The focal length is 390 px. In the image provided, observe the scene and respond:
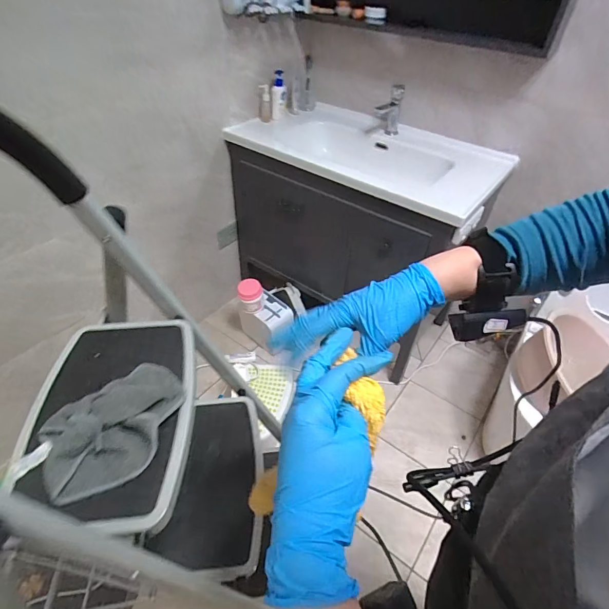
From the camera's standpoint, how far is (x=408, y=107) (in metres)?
1.254

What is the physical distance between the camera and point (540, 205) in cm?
129.4

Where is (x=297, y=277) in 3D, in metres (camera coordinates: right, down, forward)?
(-0.030, -0.111, 1.564)

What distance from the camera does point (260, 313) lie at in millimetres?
1490

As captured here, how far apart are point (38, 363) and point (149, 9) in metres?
0.989

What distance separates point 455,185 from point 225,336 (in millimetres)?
1067

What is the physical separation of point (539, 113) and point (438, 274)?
1.106 meters

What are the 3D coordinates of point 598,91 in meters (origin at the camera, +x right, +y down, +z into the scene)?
(0.803, -0.582, 1.058)

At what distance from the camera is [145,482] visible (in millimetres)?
432

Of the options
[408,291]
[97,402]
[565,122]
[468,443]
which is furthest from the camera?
[468,443]

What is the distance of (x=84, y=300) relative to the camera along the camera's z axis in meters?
1.186

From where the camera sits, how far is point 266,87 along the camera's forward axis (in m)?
1.273

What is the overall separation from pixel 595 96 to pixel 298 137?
33.88 inches

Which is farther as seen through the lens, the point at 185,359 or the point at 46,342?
the point at 46,342

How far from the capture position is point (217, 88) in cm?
119.6

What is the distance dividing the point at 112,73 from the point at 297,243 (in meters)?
0.753

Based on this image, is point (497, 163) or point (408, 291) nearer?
point (408, 291)

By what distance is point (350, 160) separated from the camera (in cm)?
124.9

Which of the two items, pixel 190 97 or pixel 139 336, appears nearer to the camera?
pixel 139 336

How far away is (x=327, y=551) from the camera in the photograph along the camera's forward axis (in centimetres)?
21.7

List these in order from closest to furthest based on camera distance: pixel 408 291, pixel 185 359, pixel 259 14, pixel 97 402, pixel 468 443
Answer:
1. pixel 408 291
2. pixel 97 402
3. pixel 185 359
4. pixel 259 14
5. pixel 468 443

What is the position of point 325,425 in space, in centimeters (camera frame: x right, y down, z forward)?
(1.4, 7.9, 25.3)

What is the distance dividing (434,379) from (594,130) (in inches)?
37.79
